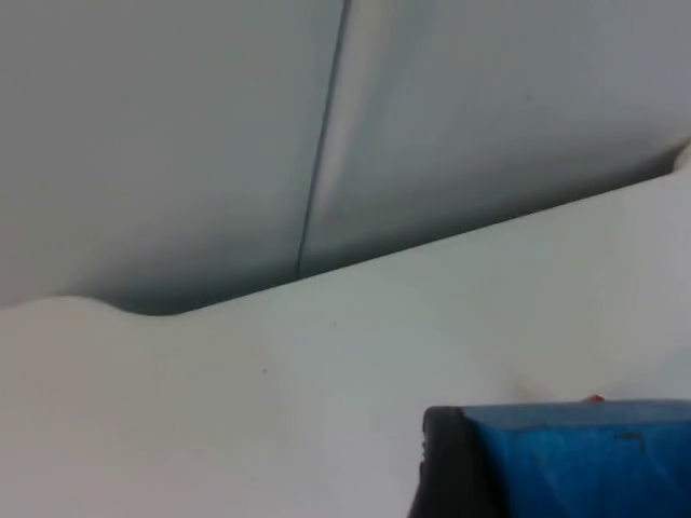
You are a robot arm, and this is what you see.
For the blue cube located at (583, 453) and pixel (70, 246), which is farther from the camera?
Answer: Pixel (70, 246), by depth.
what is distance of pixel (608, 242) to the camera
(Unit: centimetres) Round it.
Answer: It's 39 centimetres away.
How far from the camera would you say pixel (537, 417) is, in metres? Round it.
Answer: Roughly 0.10 metres.
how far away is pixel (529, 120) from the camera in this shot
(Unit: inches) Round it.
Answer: 14 inches, roughly.
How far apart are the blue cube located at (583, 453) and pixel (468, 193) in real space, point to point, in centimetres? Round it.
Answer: Best guess: 34 centimetres.
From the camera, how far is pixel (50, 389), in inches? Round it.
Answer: Looks like 12 inches.
